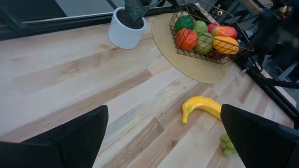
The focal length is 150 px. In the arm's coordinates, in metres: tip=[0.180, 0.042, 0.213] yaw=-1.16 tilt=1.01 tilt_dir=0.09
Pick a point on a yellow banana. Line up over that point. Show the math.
Yellow banana: pixel (201, 107)
Going straight down, the gripper lands at: (101, 157)
Error right in the picture ≈ 0.252 m
Error up in the picture ≈ 0.143 m
Picture right, in the arm's axes = (cos(yaw), sin(yaw)) = (cos(-1.16), sin(-1.16)) = (0.399, -0.917)
Picture up, in the arm's axes = (-sin(yaw), cos(yaw)) = (0.917, 0.399)
Move = error right × picture right + error up × picture up = 0.252 × (0.399, -0.917) + 0.143 × (0.917, 0.399) = (0.232, -0.174) m
Target = tip + move = (0.180, 0.042) + (0.232, -0.174) = (0.412, -0.132) m
Length of the move = √(0.232² + (-0.174)²) = 0.290 m
Lined up already (within 0.02 m)? 0.290 ≥ 0.02, so no
